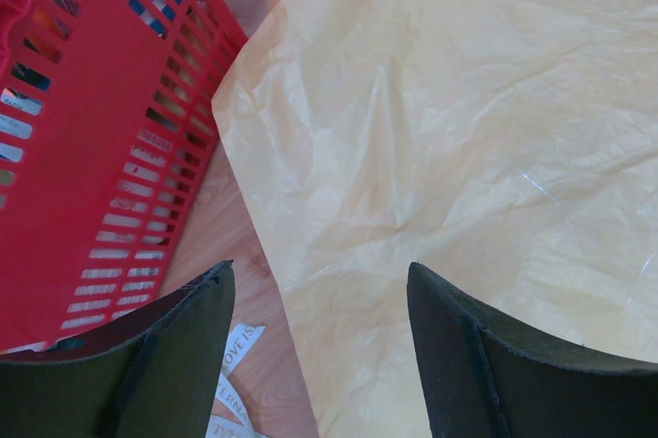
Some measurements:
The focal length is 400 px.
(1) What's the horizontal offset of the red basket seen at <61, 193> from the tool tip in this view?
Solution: Left 7.2 in
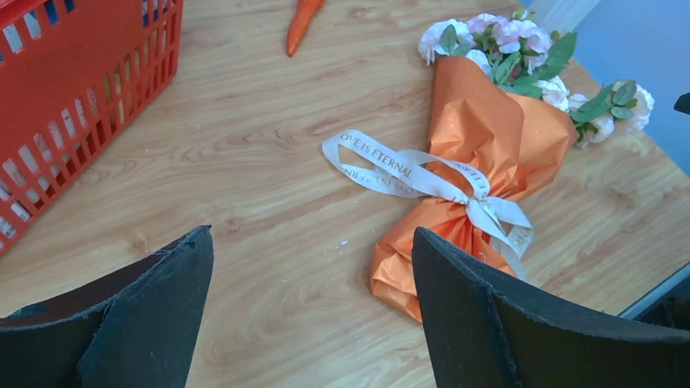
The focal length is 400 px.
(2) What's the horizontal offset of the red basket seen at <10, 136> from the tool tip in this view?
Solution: Left 8.5 in
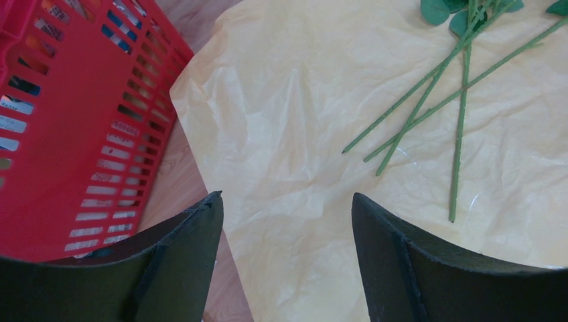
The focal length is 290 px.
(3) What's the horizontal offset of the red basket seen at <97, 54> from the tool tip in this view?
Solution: Left 7.1 in
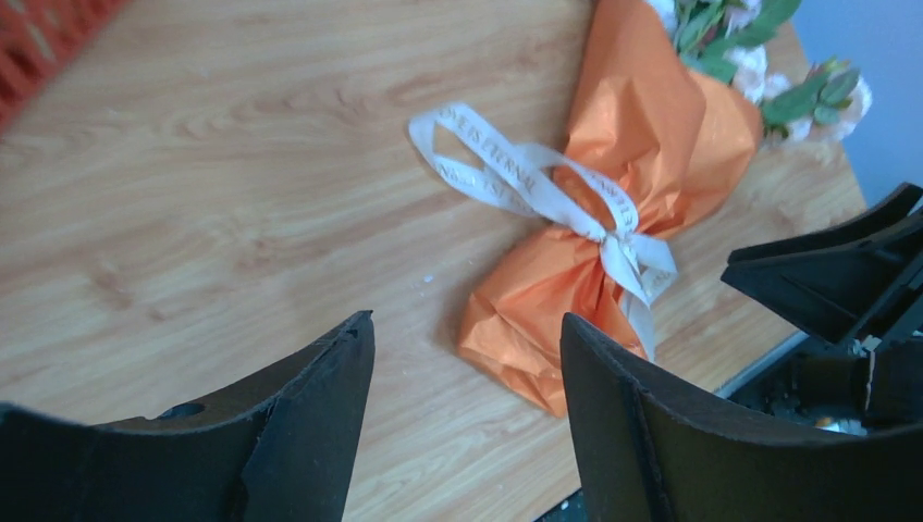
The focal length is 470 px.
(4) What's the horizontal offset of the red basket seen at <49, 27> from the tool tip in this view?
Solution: Left 9.4 in
